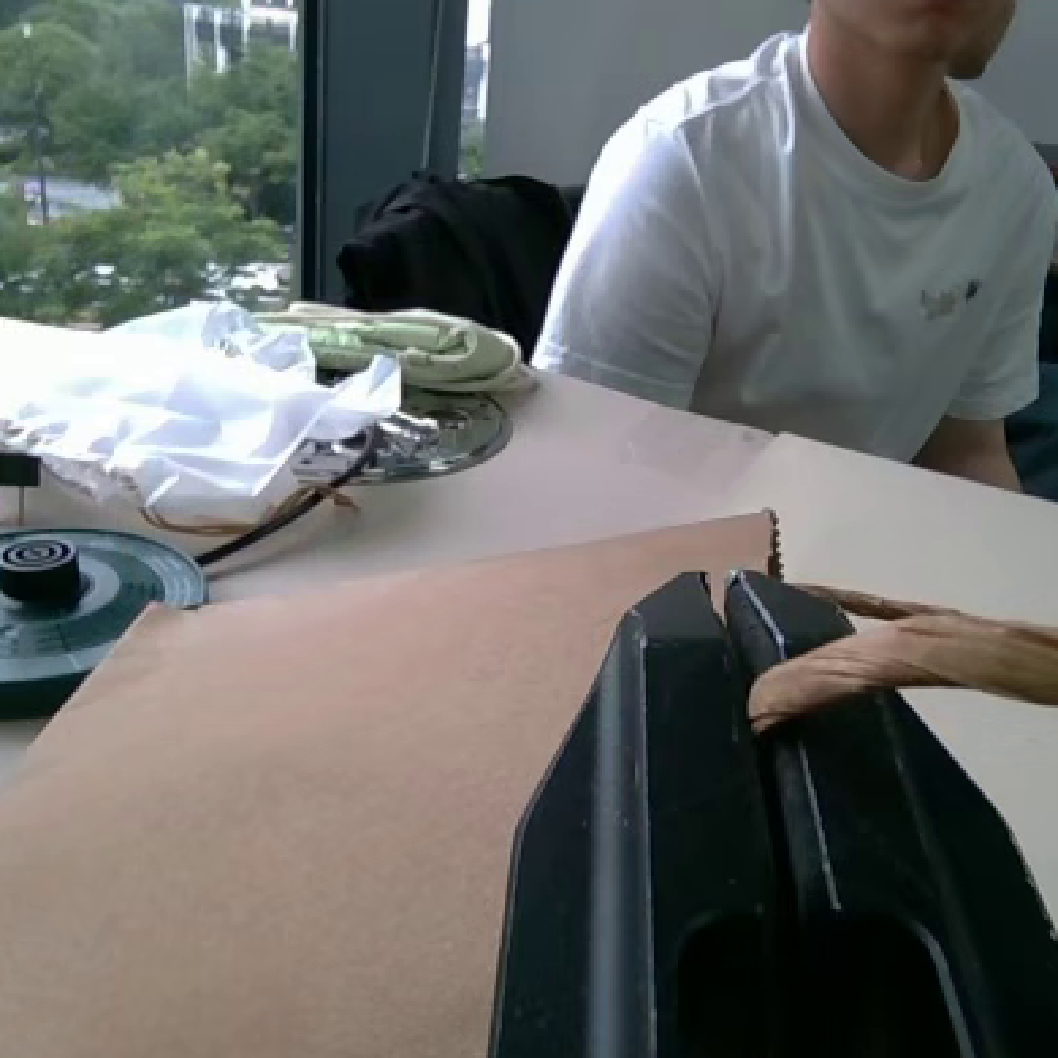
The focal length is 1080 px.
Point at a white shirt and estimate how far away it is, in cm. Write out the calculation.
Location: (758, 278)
Edge pixels: (593, 178), (1040, 310)
Apparent span = √((1040 − 593)² + (310 − 178)²) = 466 px
Physical span ≈ 39.1 cm
Distance from the camera = focal length × physical span ÷ apparent span = 1080 × 39.1 ÷ 466 = 90.6 cm
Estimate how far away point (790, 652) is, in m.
0.073
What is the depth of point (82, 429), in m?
0.481
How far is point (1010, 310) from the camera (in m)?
0.893
